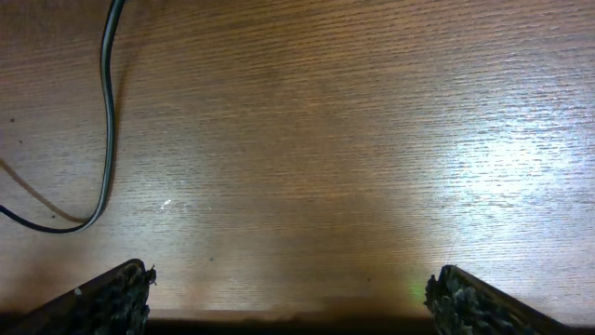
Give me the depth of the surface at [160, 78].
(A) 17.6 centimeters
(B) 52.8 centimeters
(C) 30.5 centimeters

A

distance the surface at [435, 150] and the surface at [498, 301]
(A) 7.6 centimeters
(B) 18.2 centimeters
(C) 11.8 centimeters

C

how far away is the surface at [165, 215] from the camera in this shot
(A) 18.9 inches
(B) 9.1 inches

B

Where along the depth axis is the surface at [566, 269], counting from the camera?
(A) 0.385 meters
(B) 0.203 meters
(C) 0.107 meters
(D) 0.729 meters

B

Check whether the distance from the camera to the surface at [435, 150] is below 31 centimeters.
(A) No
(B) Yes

B

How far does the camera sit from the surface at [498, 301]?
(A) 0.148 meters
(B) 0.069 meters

B

